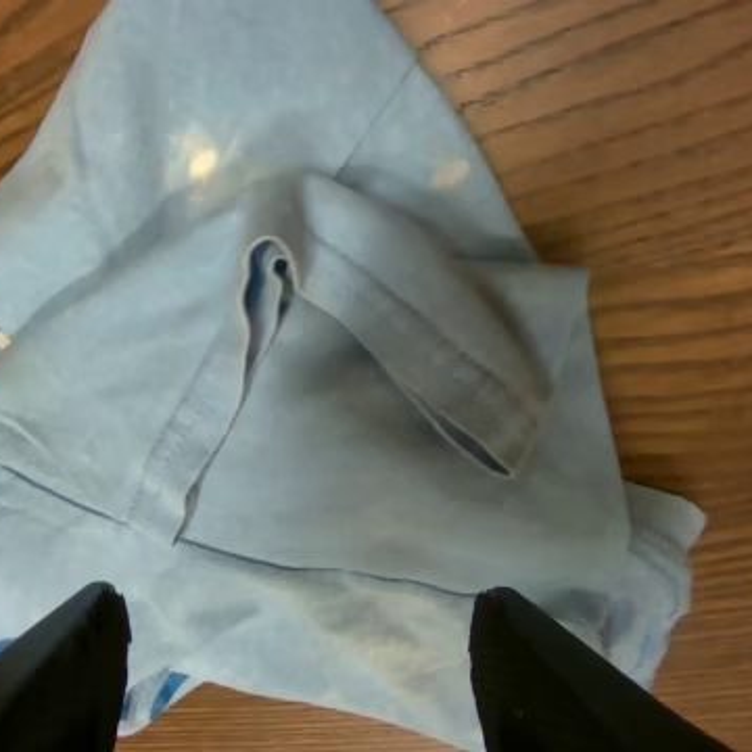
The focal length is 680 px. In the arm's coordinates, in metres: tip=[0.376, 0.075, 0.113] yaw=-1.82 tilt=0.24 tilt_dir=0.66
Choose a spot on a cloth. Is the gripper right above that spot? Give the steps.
Cloth: at (216, 393)
Spot straight below the gripper: (369, 392)
Gap right in the picture ≈ -0.045 m
Gap up in the picture ≈ -0.001 m
Picture right, in the arm's axes = (cos(yaw), sin(yaw)) = (cos(-1.82), sin(-1.82)) = (-0.247, -0.969)
Picture up, in the arm's axes = (-sin(yaw), cos(yaw)) = (0.969, -0.247)
Move = gap right × picture right + gap up × picture up = -0.045 × (-0.247, -0.969) + (-0.001) × (0.969, -0.247) = (0.010, 0.044) m
Goal = tip + move = (0.376, 0.075) + (0.010, 0.044) = (0.386, 0.119) m
Length of the move = √(0.010² + 0.044²) = 0.045 m
Lined up (within 0.02 m)? 0.045 ≥ 0.02, so no
